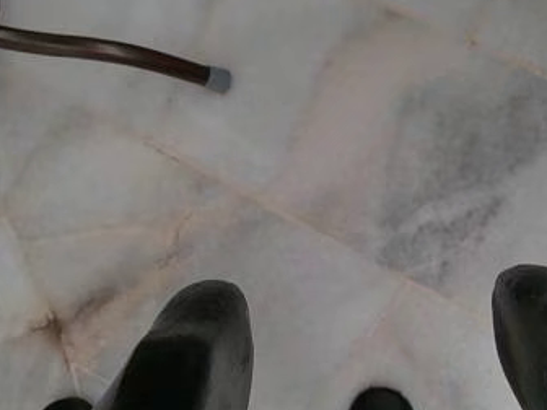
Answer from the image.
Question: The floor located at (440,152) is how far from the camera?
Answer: 67.9 centimeters

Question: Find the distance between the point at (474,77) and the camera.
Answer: 69.1 centimeters

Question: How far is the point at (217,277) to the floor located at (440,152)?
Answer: 26.6 centimeters

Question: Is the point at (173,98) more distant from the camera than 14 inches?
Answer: yes

